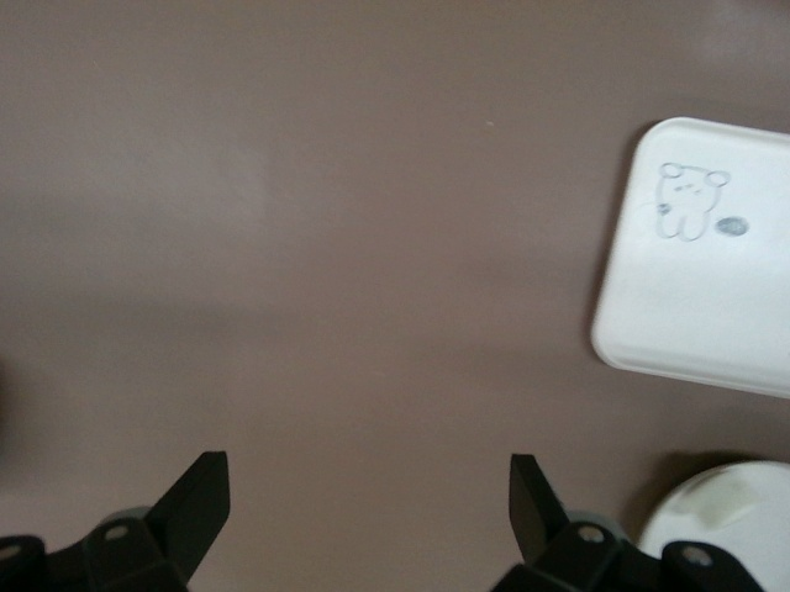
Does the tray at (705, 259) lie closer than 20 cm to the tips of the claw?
No
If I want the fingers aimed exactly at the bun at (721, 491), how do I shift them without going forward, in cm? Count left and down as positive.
(-31.3, 14.1)
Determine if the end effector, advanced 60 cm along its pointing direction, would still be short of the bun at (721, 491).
No
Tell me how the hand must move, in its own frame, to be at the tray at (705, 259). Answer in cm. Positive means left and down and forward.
(-28.3, -7.6, 26.7)
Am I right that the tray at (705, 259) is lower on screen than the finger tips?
No
